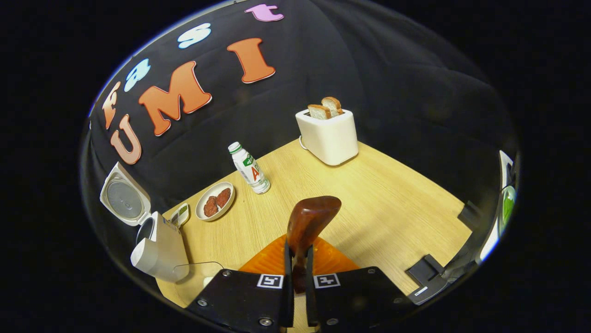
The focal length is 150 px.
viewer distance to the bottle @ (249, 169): 40.8 cm
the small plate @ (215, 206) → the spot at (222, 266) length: 26.7 cm
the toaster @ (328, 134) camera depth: 36.3 cm
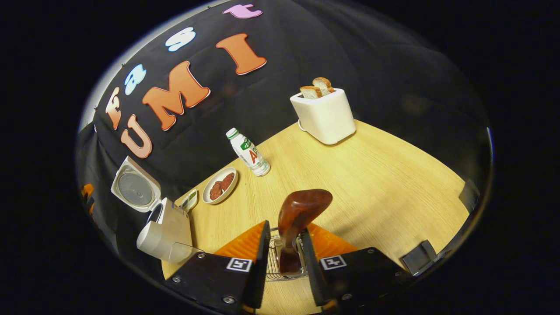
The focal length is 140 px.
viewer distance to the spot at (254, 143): 77.1 cm
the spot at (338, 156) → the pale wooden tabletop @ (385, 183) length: 15.9 cm
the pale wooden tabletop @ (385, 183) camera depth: 21.7 cm
